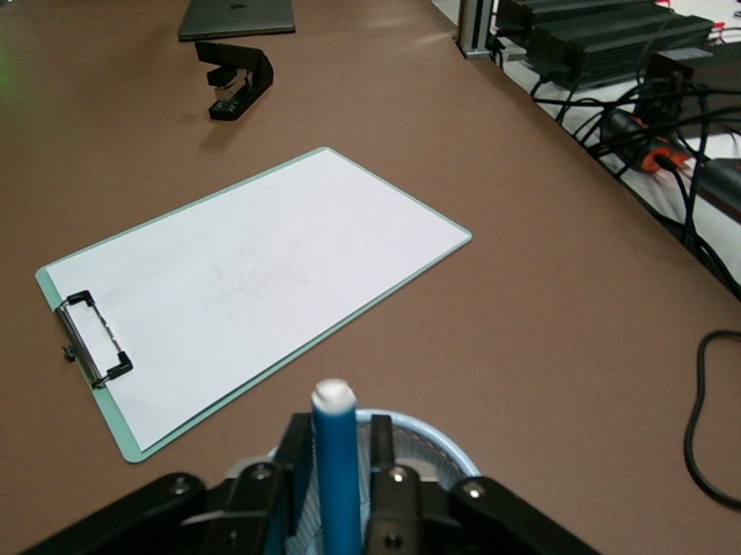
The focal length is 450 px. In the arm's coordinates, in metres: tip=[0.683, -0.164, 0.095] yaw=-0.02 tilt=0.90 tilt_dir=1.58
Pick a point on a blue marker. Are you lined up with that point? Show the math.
Blue marker: pixel (339, 473)
Going straight down, the gripper lands at: (343, 442)
Gap right in the image ≈ 0.001 m
Gap up in the image ≈ -0.020 m
Image right, in the arm's axes = (cos(yaw), sin(yaw)) = (cos(-0.02), sin(-0.02)) = (1.000, -0.020)
Image up, in the arm's axes = (-sin(yaw), cos(yaw)) = (0.020, 1.000)
Move = gap right × image right + gap up × image up = 0.001 × (1.000, -0.020) + (-0.020) × (0.020, 1.000) = (0.001, -0.020) m
New position = tip + move = (0.683, -0.164) + (0.001, -0.020) = (0.684, -0.184) m
Distance to move = √(0.001² + (-0.020)²) = 0.02002 m
Lined up (within 0.02 m)? 0.02002 ≥ 0.02, so no
